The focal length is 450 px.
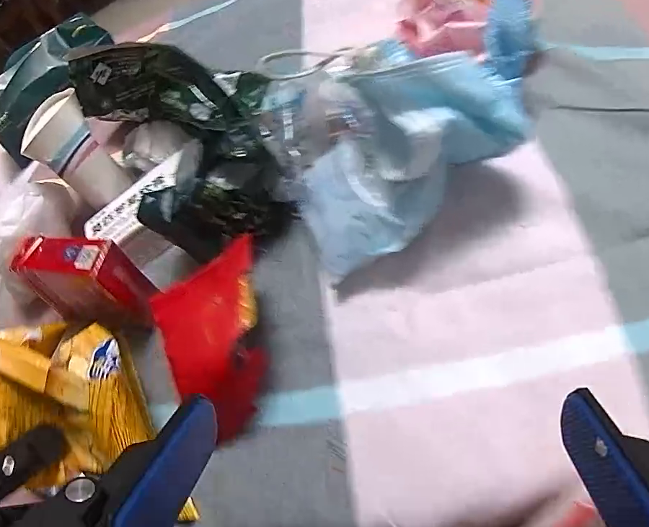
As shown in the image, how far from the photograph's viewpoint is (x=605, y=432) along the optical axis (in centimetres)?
8.1

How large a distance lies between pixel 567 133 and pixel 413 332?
147 mm

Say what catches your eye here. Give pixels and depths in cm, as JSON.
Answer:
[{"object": "dark green bag", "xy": [159, 92], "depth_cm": 25.8}]

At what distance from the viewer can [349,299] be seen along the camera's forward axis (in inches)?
8.27

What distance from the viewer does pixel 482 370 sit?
0.578ft

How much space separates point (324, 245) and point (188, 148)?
8.4cm

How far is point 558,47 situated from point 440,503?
294mm

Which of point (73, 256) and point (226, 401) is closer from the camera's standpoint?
point (226, 401)

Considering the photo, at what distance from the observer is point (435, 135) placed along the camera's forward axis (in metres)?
0.163

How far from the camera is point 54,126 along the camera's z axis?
0.757 ft

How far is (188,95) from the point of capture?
245 millimetres

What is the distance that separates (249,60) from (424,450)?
0.316 meters

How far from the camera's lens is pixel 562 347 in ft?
0.555

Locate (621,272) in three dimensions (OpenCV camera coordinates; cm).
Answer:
(13.8, 0.4, 17.5)

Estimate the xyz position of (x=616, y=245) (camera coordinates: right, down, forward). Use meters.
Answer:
(0.140, -0.010, 0.182)

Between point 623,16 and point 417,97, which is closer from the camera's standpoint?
point 417,97

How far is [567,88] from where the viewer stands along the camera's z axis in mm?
234

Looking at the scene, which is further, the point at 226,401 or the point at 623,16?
the point at 623,16
